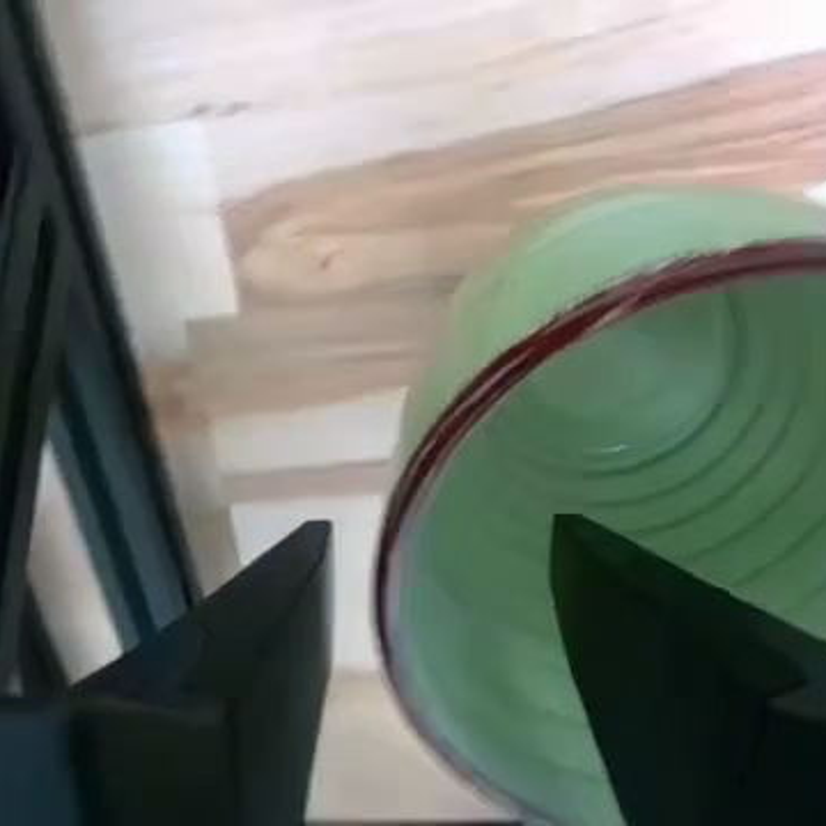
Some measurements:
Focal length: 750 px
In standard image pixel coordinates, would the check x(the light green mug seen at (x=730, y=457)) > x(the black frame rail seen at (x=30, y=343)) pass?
Yes
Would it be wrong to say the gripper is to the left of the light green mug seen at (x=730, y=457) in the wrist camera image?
No
